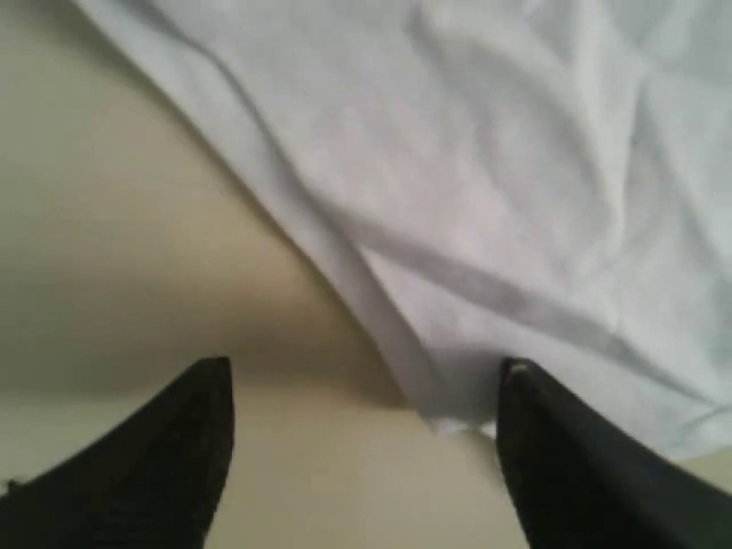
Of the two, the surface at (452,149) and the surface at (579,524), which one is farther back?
surface at (452,149)
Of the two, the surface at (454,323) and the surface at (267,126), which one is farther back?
surface at (454,323)
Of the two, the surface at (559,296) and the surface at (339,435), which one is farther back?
surface at (339,435)
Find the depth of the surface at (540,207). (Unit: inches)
4.8
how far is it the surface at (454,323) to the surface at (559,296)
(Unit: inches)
1.0
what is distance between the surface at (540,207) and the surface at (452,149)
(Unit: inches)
1.0
